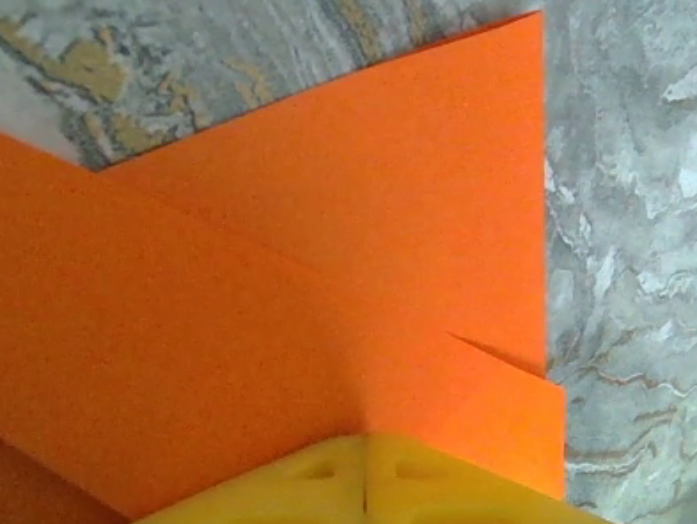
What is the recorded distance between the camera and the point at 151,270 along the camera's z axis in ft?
0.21

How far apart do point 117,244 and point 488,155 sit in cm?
4.9

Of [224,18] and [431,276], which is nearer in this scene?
[224,18]

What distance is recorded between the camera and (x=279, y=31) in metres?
0.07

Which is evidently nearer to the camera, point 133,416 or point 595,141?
point 133,416

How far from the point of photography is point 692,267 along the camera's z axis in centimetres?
14.9

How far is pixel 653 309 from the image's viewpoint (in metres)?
0.14

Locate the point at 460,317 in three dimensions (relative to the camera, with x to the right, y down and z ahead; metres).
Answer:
(0.015, 0.007, 0.096)

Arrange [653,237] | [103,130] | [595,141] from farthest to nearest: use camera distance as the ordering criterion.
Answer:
[653,237] > [595,141] > [103,130]

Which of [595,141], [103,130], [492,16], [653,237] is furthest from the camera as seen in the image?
[653,237]

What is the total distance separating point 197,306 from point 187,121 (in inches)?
0.70

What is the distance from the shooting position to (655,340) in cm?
14.8

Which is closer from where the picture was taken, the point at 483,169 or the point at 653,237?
the point at 483,169

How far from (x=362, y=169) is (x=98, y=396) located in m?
0.04

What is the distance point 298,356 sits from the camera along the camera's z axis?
79 mm

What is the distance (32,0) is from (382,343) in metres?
0.05

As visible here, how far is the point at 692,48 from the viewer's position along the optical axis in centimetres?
11.9

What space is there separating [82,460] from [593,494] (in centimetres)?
12.2

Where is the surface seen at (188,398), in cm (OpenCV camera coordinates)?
(-1.6, 1.4, 7.1)

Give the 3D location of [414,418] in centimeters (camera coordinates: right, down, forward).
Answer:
(0.9, 2.1, 9.5)

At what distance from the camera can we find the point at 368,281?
0.08m

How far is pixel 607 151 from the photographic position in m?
0.11
